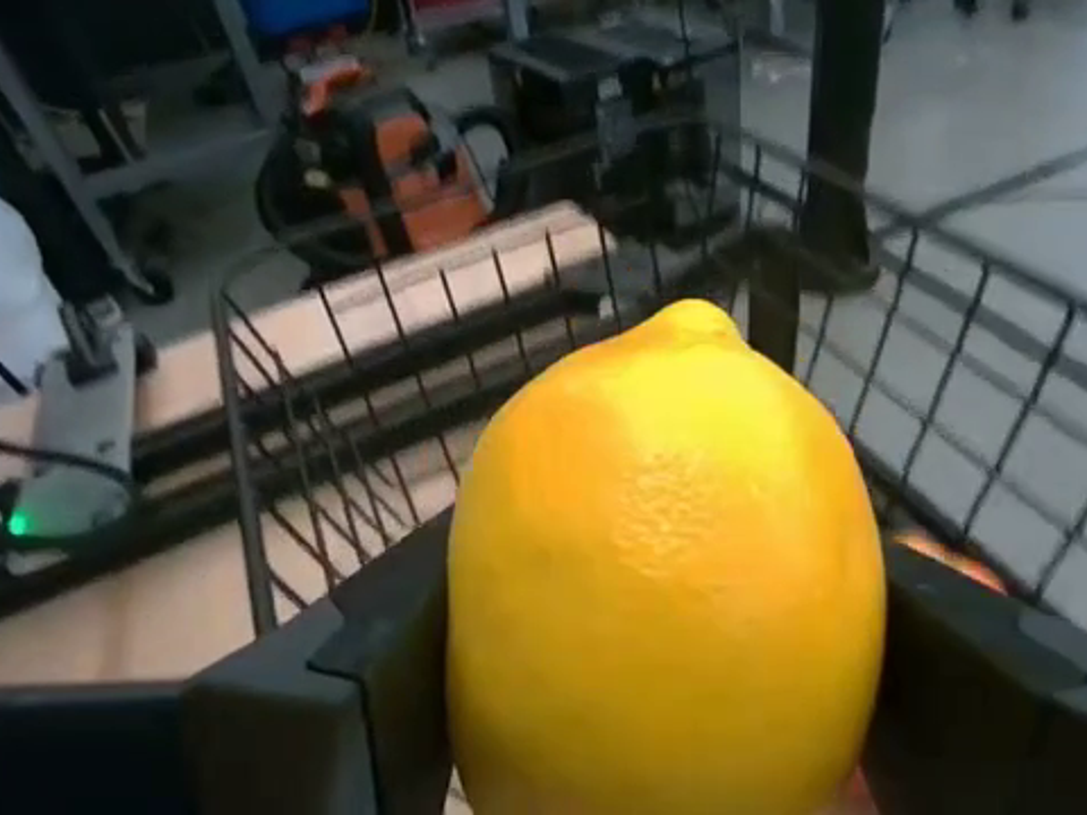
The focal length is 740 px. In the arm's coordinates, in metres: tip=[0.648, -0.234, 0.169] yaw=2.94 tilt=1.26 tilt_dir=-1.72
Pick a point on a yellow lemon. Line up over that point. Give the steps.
Yellow lemon: at (662, 567)
Spot straight below the gripper: (657, 535)
Gap right in the picture ≈ 0.002 m
Gap up in the picture ≈ -0.029 m
Picture right, in the arm's axes = (cos(yaw), sin(yaw)) = (cos(2.94), sin(2.94)) = (-0.980, 0.200)
Picture up, in the arm's axes = (-sin(yaw), cos(yaw)) = (-0.200, -0.980)
Move = gap right × picture right + gap up × picture up = 0.002 × (-0.980, 0.200) + (-0.029) × (-0.200, -0.980) = (0.004, 0.029) m
Goal = tip + move = (0.648, -0.234) + (0.004, 0.029) = (0.652, -0.205) m
Length of the move = √(0.004² + 0.029²) = 0.029 m
Lined up already (within 0.02 m)? 0.029 ≥ 0.02, so no
